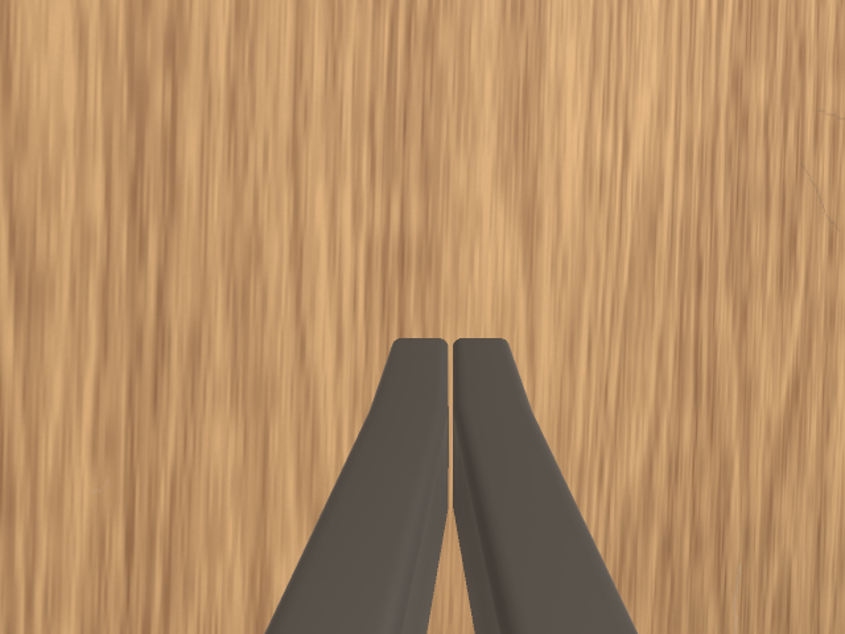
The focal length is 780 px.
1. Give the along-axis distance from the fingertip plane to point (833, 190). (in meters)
That'd be 0.143 m.
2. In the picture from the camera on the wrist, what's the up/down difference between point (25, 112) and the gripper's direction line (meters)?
Point (25, 112) is 0.025 m up.
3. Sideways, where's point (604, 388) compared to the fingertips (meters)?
0.045 m to the right or so.
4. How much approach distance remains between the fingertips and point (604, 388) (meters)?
Roughly 0.088 m ahead of the tips.
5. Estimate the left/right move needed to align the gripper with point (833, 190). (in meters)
It comes to 0.124 m to the right.
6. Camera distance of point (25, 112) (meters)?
About 0.176 m from the camera.
